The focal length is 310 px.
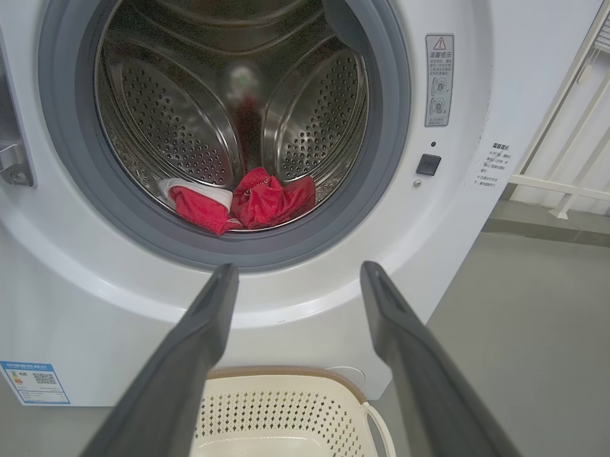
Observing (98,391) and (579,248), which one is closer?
(98,391)

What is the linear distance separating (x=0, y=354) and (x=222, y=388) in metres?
0.289

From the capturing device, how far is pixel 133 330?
379mm

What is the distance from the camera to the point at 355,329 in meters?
0.443

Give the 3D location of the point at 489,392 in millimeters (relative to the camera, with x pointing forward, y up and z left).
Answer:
(644, -339, -379)

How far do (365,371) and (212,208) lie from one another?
0.358m

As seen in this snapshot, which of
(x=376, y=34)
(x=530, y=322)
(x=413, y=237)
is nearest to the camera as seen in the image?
(x=376, y=34)

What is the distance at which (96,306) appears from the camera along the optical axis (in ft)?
1.141

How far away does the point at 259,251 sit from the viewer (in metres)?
0.372

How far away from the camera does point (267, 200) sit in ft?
1.331

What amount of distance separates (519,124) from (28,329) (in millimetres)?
589

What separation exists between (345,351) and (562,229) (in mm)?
1309

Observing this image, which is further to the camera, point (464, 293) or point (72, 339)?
point (464, 293)

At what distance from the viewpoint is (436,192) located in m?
0.352

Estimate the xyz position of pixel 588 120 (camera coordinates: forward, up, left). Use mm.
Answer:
(1170, 413, -1085)

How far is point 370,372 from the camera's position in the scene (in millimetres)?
517

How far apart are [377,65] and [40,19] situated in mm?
265

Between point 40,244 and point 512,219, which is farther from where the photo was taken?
point 512,219

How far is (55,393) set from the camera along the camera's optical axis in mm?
435

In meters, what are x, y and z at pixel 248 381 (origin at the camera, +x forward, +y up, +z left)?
(0.452, -0.224, 0.082)

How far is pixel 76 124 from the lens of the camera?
254 mm

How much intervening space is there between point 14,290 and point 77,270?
0.232 ft

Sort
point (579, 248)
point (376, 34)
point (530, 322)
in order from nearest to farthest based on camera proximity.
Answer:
point (376, 34), point (530, 322), point (579, 248)
